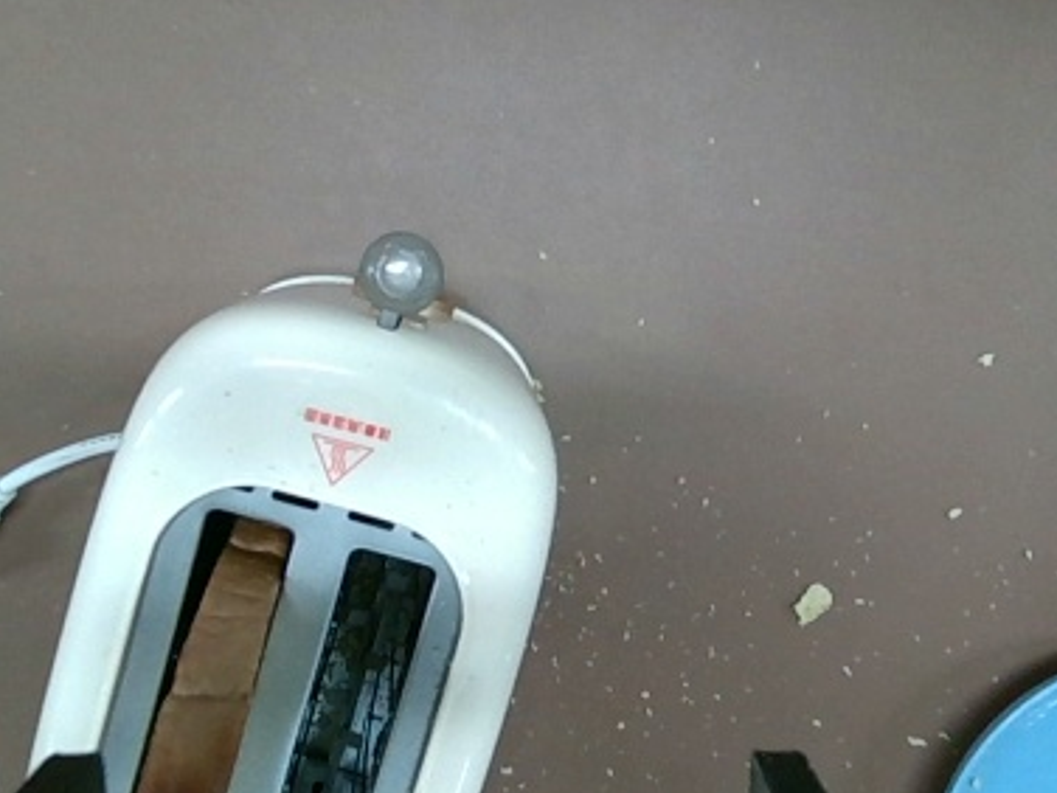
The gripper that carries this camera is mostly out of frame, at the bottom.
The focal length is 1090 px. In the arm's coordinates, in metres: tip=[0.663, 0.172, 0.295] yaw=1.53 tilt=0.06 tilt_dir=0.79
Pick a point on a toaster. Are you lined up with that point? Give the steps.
Toaster: pixel (439, 440)
Going straight down, the gripper lands at: (441, 524)
Gap right in the image ~ 0.001 m
Gap up in the image ~ 0.024 m
Image right, in the arm's axes = (cos(yaw), sin(yaw)) = (cos(1.53), sin(1.53)) = (0.041, 0.999)
Image up, in the arm's axes = (-sin(yaw), cos(yaw)) = (-0.999, 0.041)
Move = gap right * image right + gap up * image up = 0.001 * (0.041, 0.999) + 0.024 * (-0.999, 0.041) = (-0.024, 0.002) m
New position = tip + move = (0.663, 0.172) + (-0.024, 0.002) = (0.639, 0.174) m
Length of the move = sqrt((-0.024)**2 + 0.002**2) = 0.024 m
Lined up (within 0.02 m)? 0.024 >= 0.02, so no
